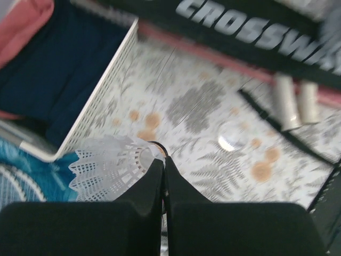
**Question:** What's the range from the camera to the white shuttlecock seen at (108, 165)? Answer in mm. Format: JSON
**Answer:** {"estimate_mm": 164}

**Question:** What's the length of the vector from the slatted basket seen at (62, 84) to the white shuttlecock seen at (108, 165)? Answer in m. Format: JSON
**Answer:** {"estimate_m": 0.302}

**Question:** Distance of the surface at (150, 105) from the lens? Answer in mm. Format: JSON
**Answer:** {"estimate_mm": 467}

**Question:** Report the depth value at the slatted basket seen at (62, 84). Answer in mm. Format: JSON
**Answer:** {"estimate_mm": 406}

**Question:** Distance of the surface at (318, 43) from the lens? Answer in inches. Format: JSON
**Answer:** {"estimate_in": 18.0}

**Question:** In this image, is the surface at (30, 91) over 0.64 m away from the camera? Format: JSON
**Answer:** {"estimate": false}

